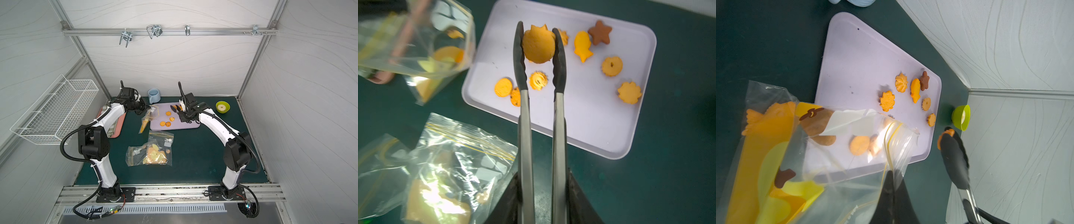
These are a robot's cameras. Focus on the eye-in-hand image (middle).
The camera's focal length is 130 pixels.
The vector from the lilac tray located at <600, 116> to the dark brown star located at <600, 32> has a length of 16.9 cm.
The span of the fish located at <582, 45> from edge to edge is 3.5 cm.
From the lens, the fish located at <582, 45> is about 27.1 cm away.
